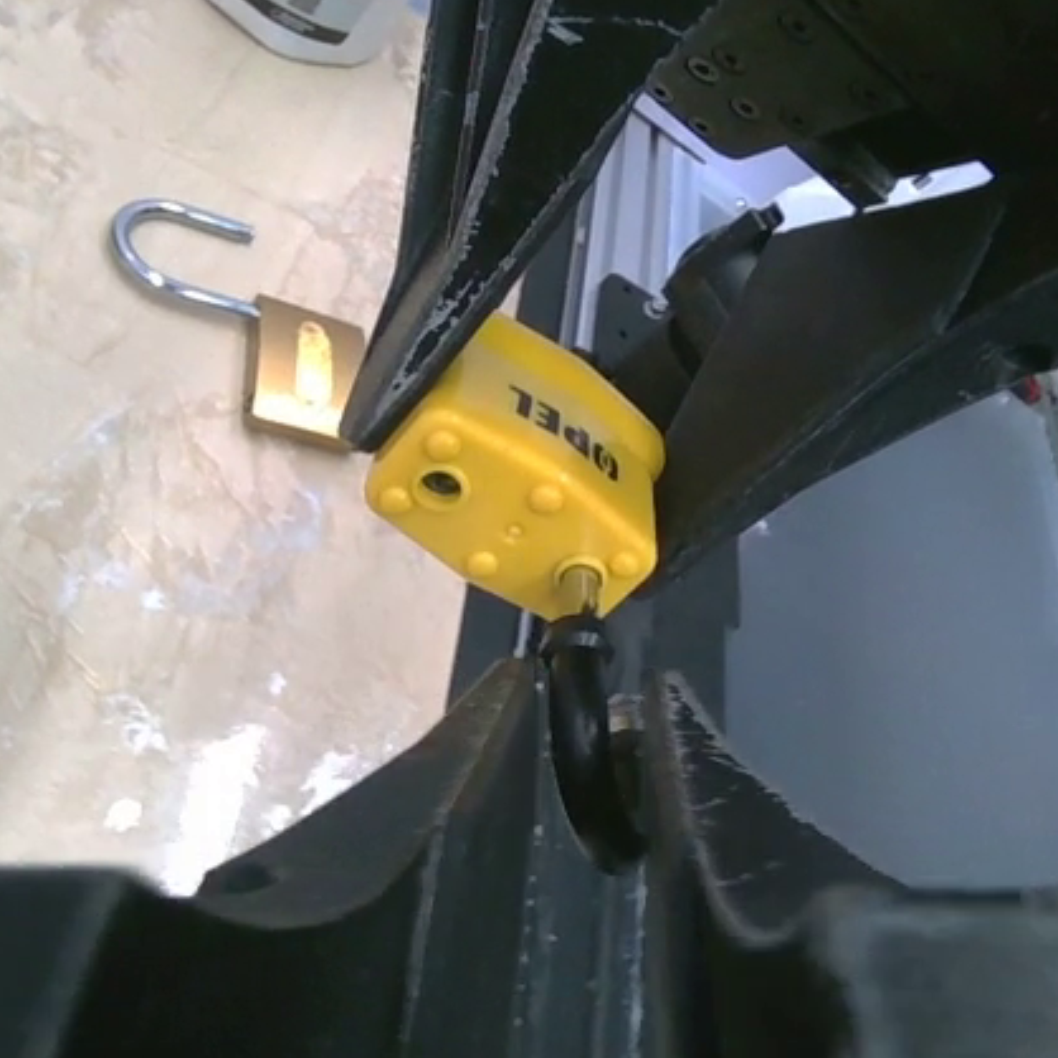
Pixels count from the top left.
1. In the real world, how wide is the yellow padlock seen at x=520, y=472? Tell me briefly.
Roughly 1.7 in.
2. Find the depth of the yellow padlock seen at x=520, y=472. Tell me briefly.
5.7 in from the camera.
